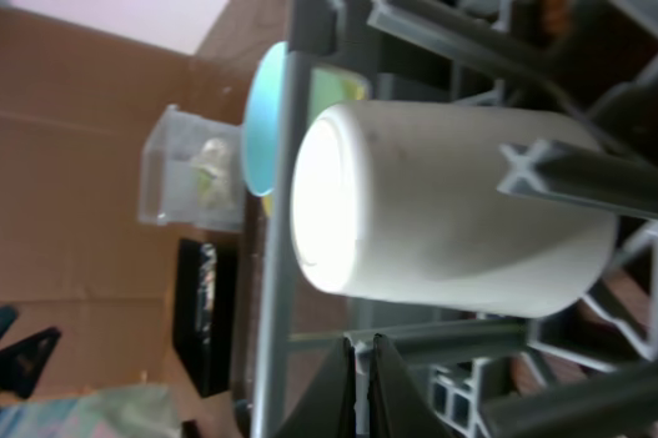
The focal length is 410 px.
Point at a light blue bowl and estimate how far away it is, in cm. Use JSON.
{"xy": [261, 120], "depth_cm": 36.2}
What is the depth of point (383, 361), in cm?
7.7
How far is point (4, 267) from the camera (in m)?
0.823
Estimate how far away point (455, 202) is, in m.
0.104
